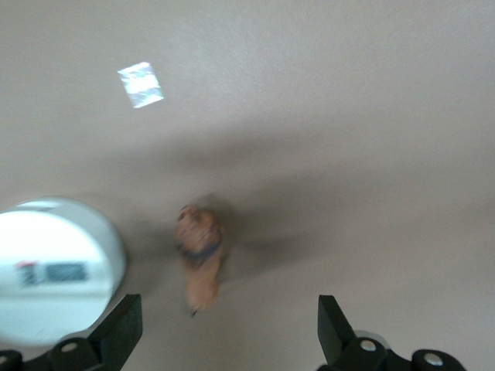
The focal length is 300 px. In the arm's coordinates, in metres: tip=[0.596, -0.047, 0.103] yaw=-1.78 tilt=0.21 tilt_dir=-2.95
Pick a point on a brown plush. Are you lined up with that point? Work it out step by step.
Brown plush: at (199, 233)
Going straight down, the gripper lands at: (227, 221)
Gap right in the picture: about -0.020 m
Gap up in the picture: about 0.020 m (measured in the arm's xy plane; from this camera angle, the point appears below the landing spot)
Picture right, in the arm's axes = (cos(yaw), sin(yaw)) = (cos(-1.78), sin(-1.78)) = (-0.208, -0.978)
Picture up, in the arm's axes = (-sin(yaw), cos(yaw)) = (0.978, -0.208)
Move = gap right * picture right + gap up * picture up = -0.020 * (-0.208, -0.978) + 0.020 * (0.978, -0.208) = (0.024, 0.015) m
Goal = tip + move = (0.596, -0.047) + (0.024, 0.015) = (0.620, -0.032) m
Distance to move = sqrt(0.024^2 + 0.015^2) = 0.028 m
Lined up (within 0.02 m)? 0.028 >= 0.02, so no
